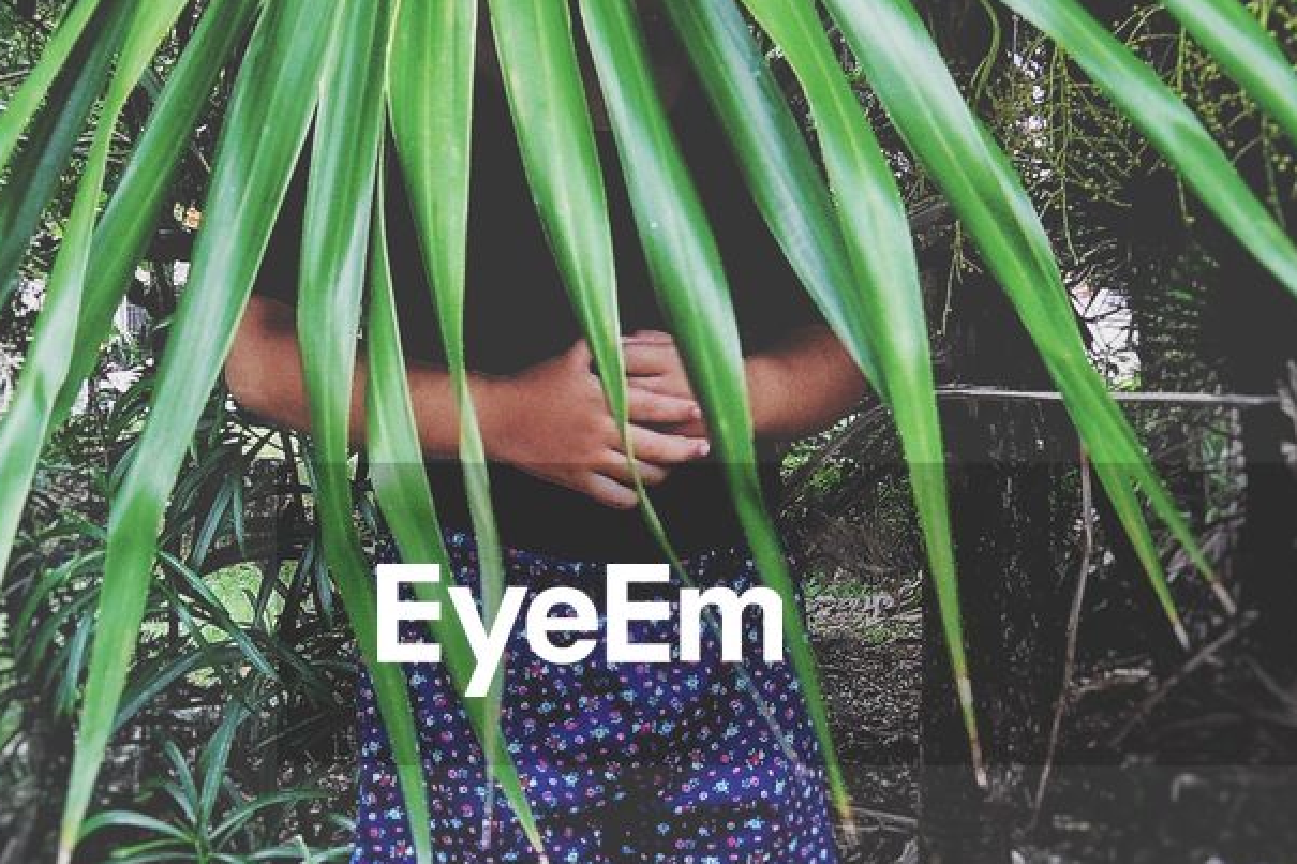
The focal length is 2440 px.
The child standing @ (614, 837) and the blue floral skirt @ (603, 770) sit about 0.05 m from each other.
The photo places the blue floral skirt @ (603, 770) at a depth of 1.39 m.
